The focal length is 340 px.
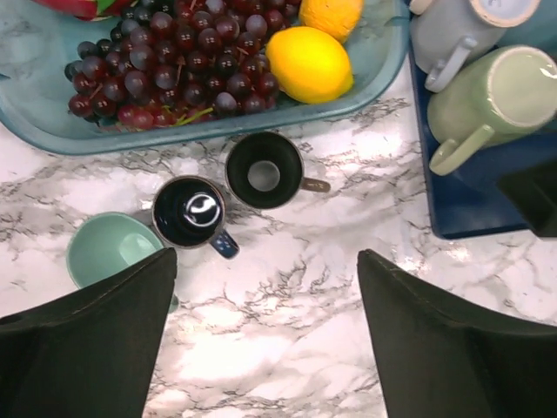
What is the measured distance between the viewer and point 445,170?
0.346 m

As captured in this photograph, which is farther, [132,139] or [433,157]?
[433,157]

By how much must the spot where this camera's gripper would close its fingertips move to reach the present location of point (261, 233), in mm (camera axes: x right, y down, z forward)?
(-15, 4, 229)

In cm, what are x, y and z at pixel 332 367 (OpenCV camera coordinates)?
(5.9, 17.7, 39.0)

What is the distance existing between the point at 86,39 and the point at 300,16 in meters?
0.227

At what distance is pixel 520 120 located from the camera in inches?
11.75

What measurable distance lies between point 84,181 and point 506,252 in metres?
0.486

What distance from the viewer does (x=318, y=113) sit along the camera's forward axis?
29.3 cm

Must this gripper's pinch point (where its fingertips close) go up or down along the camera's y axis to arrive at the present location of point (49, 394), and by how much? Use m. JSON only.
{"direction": "down", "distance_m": 0.018}

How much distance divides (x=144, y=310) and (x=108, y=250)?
27.0 centimetres

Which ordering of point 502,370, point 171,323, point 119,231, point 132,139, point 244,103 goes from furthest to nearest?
point 171,323 → point 119,231 → point 244,103 → point 132,139 → point 502,370

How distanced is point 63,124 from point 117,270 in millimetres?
152

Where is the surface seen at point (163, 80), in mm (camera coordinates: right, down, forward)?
(-99, -111, 285)

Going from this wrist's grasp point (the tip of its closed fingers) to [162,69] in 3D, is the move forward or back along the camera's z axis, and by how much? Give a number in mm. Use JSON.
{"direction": "forward", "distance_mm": 134}

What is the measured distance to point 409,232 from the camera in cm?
39.0

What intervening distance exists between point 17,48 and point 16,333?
0.395 meters

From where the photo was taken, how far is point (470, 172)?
1.273 ft

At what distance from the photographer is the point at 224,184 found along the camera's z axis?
0.374m

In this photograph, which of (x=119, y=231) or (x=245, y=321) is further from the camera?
(x=245, y=321)

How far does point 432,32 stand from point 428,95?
66 mm

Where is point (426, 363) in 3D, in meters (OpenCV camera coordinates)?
(0.035, 0.036, 0.080)

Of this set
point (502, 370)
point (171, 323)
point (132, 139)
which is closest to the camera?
point (502, 370)

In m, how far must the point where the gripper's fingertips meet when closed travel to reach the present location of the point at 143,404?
0.070

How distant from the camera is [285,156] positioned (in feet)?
1.069

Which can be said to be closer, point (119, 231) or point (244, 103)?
point (244, 103)

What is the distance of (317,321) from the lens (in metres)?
0.387

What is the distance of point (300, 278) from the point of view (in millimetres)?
384
